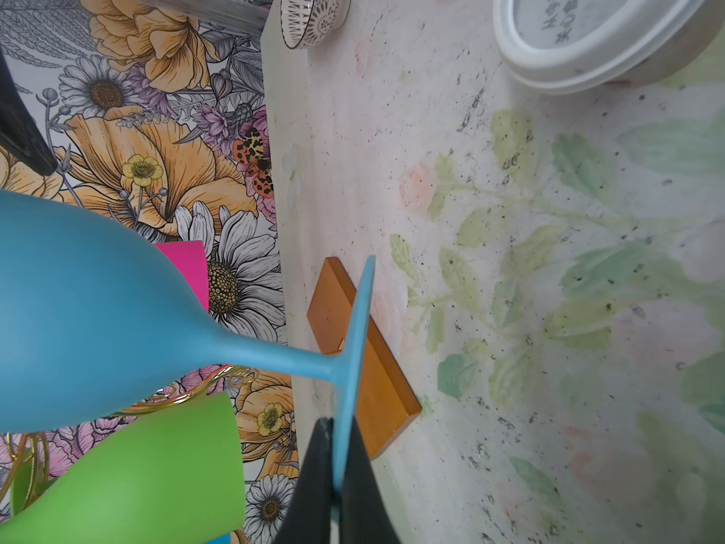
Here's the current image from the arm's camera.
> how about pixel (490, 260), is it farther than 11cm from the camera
Yes.
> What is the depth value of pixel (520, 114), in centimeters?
~21.0cm.
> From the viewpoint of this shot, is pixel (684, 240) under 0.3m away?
Yes.
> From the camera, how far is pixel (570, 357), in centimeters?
~20.0cm.
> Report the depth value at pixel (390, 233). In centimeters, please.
~33.1cm.
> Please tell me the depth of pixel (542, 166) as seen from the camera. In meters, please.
~0.202m.
